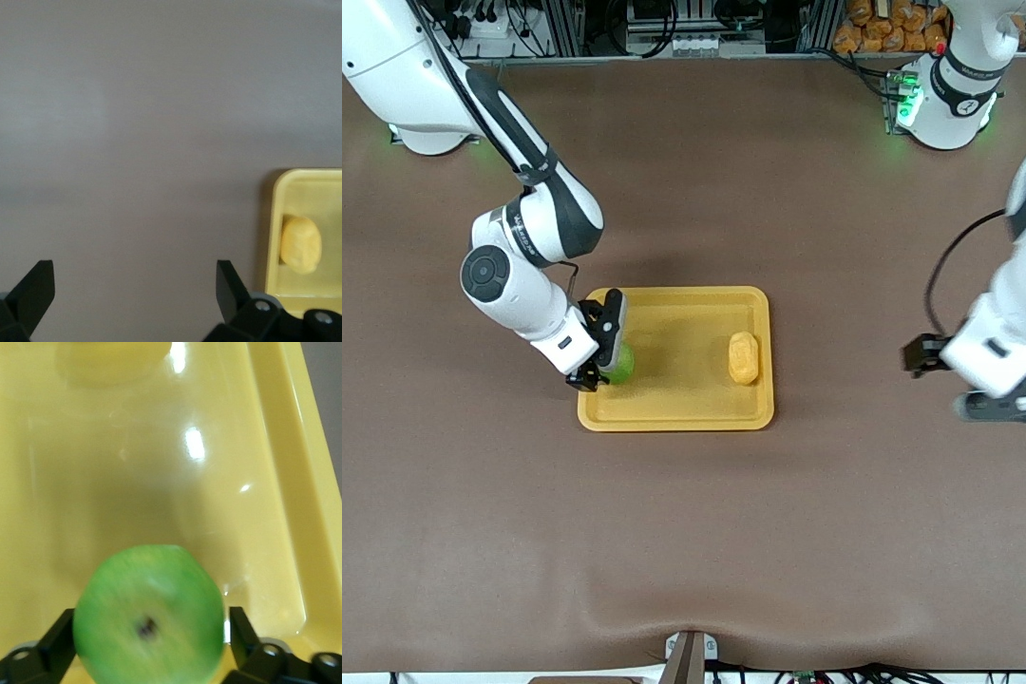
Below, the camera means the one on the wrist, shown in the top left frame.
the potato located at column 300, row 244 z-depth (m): 0.431
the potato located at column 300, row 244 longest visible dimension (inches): 3.6
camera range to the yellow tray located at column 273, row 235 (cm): 46.1
